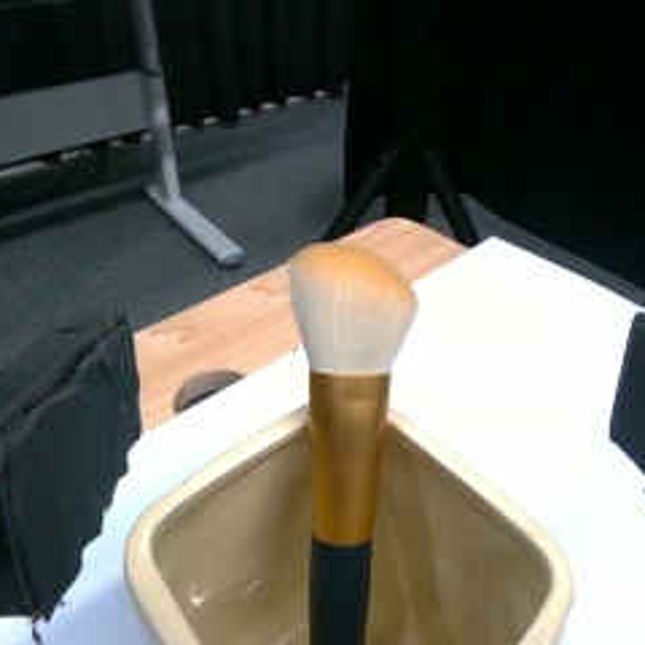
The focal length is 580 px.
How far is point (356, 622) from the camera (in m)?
0.16
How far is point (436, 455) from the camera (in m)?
0.15
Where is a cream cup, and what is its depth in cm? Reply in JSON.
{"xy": [517, 552], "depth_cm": 14.0}
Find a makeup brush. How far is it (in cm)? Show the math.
Position in the image: (348, 417)
Opposite edges: (349, 246), (370, 598)
Size in pixels = √((370 - 349)² + (598 - 246)²) = 353 px
True size ≈ 9.6 cm
Distance = focal length × true size / size in pixels = 580 × 9.6 / 353 = 15.8 cm
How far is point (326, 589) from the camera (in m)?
0.15
